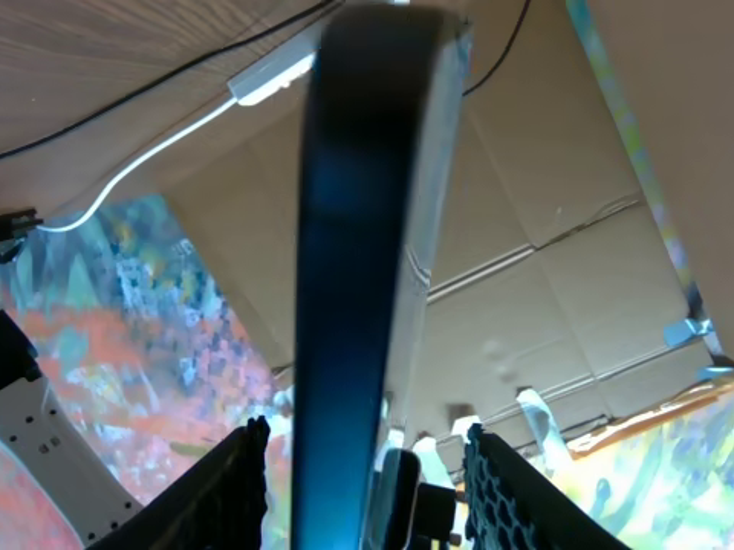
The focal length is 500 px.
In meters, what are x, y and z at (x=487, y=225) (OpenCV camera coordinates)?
(0.229, -0.095, 0.947)

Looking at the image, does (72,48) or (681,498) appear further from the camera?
(681,498)

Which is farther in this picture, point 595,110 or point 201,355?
point 201,355

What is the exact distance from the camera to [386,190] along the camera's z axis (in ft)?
0.159

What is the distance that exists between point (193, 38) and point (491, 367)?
2.795ft

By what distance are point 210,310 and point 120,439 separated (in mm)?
416

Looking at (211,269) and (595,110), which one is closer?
(595,110)

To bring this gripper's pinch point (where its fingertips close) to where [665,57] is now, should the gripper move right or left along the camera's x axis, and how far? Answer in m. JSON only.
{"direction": "right", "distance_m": 0.390}

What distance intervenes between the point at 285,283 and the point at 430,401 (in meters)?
0.400

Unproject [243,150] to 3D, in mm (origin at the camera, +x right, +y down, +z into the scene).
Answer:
(-236, -239, 957)

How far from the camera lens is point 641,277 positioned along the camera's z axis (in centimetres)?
94.4

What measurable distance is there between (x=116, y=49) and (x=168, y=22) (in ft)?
0.126

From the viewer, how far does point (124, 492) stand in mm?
435

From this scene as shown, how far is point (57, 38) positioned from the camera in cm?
27.4

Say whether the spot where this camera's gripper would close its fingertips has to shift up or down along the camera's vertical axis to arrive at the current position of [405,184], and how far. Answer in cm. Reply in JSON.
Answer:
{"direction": "up", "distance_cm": 4.3}

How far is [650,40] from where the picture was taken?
2.146ft

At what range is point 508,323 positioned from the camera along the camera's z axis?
39.35 inches

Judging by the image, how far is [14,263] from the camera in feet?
3.431

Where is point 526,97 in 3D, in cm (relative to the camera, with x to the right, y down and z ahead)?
(28.2, -31.4, 87.1)

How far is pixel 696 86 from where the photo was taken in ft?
1.963

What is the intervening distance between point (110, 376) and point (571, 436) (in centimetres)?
102.6

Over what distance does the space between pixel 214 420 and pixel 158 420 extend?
0.446ft

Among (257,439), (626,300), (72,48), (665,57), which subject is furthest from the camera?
(626,300)

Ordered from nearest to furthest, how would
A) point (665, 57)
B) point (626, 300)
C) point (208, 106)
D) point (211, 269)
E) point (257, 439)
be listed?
1. point (257, 439)
2. point (208, 106)
3. point (665, 57)
4. point (626, 300)
5. point (211, 269)

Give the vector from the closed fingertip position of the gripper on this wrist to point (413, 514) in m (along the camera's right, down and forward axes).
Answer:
(0.020, 0.068, 0.115)

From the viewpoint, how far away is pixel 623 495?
3.504 feet

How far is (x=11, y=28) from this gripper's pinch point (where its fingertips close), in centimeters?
27.8
